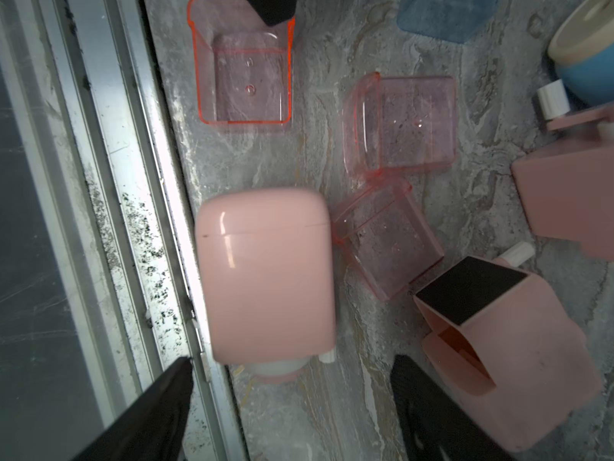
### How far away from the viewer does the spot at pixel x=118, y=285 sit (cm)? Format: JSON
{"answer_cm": 16.6}

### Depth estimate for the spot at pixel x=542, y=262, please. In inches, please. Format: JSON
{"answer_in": 7.9}

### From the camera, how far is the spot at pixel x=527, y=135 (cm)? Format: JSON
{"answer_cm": 18.7}

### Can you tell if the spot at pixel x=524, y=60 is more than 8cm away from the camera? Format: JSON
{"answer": true}

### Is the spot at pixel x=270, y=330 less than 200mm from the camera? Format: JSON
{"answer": true}

